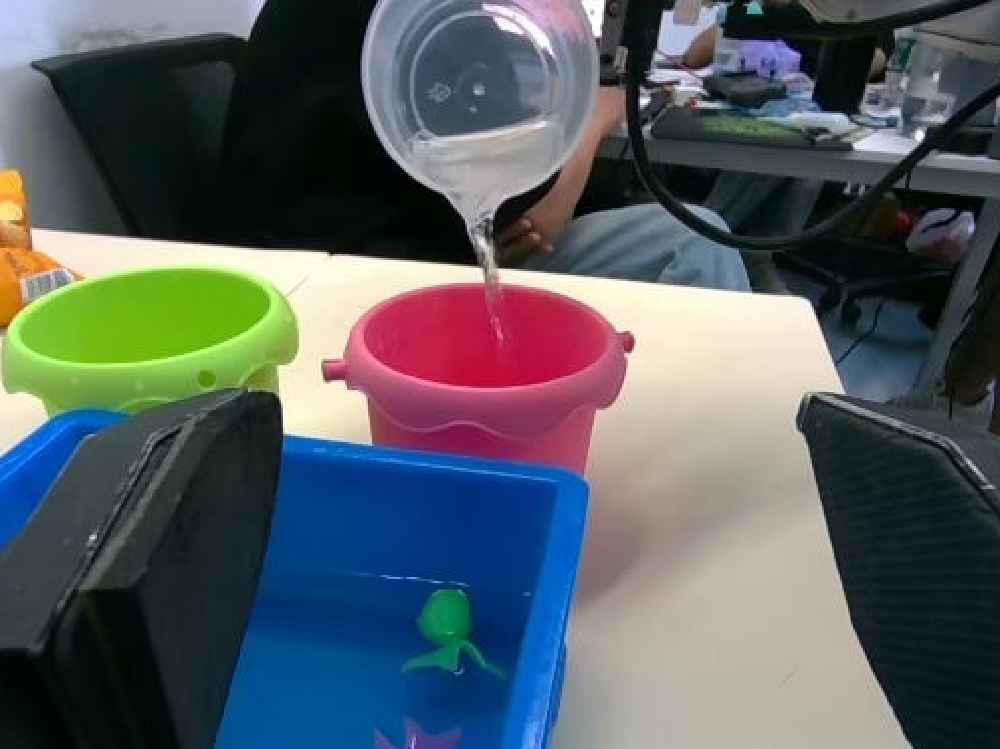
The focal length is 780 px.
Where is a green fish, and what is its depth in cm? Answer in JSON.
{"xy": [446, 625], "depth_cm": 27.1}
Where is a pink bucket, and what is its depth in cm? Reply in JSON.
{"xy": [525, 399], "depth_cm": 29.2}
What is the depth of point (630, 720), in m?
0.268
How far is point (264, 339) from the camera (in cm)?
32.5
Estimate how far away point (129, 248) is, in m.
0.685
